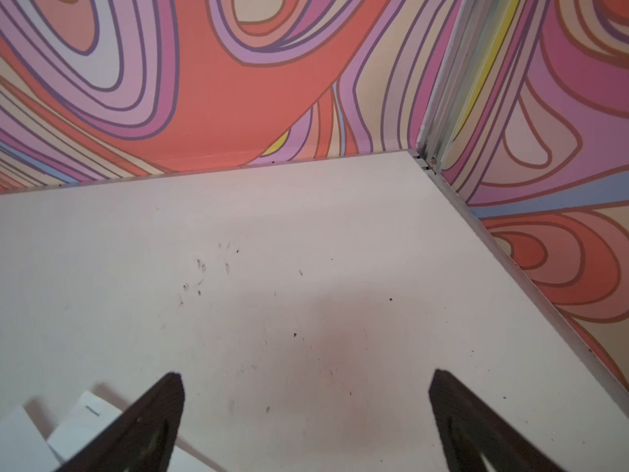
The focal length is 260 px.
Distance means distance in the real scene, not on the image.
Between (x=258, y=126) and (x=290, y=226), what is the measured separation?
16.5cm

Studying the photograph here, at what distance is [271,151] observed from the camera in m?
0.407

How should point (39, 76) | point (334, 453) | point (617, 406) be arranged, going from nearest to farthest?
point (334, 453) < point (617, 406) < point (39, 76)

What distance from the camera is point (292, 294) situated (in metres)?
0.247

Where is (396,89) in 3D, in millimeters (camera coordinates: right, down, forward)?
(117, -198, 386)

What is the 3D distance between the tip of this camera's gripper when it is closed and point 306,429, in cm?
11.3

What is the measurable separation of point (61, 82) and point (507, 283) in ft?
1.734

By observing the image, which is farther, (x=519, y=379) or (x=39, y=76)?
(x=39, y=76)

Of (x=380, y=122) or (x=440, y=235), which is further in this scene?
(x=380, y=122)

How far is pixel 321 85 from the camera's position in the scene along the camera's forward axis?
1.186 feet

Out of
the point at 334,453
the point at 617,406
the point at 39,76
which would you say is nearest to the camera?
the point at 334,453

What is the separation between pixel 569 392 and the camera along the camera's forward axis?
0.203 m

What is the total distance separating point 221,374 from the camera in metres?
0.200

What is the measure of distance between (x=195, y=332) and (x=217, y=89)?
282 mm

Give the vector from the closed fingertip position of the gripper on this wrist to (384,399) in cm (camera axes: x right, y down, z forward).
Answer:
(5.5, 6.1, 9.9)

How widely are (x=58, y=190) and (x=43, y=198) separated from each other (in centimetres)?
1.8

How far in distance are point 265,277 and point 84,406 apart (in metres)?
0.157

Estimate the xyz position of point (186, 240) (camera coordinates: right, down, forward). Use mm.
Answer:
(-141, 5, 285)

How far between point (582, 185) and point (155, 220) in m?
0.443

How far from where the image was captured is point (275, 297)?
244 mm

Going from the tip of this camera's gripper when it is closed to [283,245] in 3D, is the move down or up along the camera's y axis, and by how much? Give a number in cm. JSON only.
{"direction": "up", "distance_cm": 4.1}

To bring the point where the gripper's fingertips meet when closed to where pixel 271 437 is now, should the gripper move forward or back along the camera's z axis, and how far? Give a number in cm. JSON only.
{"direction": "forward", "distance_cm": 8.2}

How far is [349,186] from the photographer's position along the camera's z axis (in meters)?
0.355

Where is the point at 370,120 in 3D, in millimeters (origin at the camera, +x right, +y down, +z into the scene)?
(85, -166, 409)

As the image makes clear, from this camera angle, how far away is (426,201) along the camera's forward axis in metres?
0.338

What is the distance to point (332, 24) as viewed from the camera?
0.319m

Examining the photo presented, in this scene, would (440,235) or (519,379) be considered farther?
(440,235)
